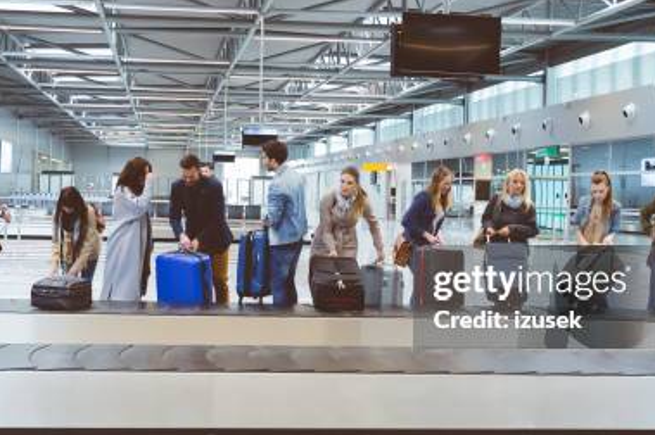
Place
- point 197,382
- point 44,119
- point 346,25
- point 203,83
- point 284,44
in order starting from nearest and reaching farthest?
point 197,382 → point 346,25 → point 284,44 → point 203,83 → point 44,119

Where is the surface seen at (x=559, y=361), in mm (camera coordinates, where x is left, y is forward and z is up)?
(-1443, 5757, -897)

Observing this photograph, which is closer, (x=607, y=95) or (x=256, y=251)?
(x=256, y=251)

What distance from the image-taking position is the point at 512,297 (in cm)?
598

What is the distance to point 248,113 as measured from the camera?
4640cm

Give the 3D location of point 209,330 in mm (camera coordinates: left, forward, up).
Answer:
(919, 7178, -882)

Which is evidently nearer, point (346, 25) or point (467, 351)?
point (467, 351)

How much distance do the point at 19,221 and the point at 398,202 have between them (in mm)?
15317

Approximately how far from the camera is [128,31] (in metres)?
22.8

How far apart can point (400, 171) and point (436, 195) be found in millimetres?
30019

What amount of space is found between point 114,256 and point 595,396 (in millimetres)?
4173

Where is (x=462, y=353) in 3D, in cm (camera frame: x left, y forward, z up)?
(-86, 590, -87)

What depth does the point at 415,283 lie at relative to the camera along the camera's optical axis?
6438 mm

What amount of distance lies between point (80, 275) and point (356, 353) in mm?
2879

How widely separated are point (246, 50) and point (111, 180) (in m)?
34.2

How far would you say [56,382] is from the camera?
17.1 ft

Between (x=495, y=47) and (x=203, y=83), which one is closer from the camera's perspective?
(x=495, y=47)

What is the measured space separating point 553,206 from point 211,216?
57.2 feet

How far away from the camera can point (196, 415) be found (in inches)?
208

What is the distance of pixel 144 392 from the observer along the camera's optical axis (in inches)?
207

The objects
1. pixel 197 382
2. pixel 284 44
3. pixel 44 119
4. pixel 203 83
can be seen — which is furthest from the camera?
pixel 44 119

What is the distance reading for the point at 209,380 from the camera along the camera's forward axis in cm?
529

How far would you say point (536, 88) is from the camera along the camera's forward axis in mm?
29315
